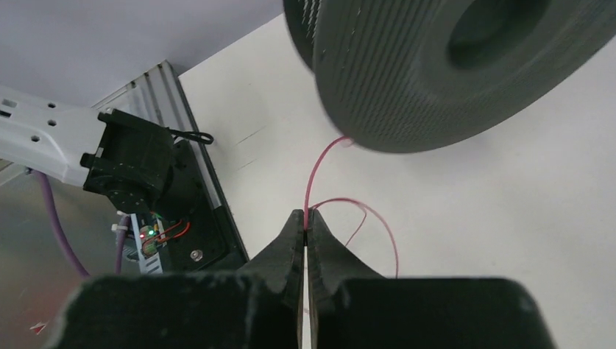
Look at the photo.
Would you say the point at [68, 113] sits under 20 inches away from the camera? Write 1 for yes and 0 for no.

1

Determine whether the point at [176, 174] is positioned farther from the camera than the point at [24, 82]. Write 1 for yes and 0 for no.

0

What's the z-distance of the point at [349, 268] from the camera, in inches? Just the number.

3.1

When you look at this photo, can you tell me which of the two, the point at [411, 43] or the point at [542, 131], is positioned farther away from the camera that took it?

point at [542, 131]

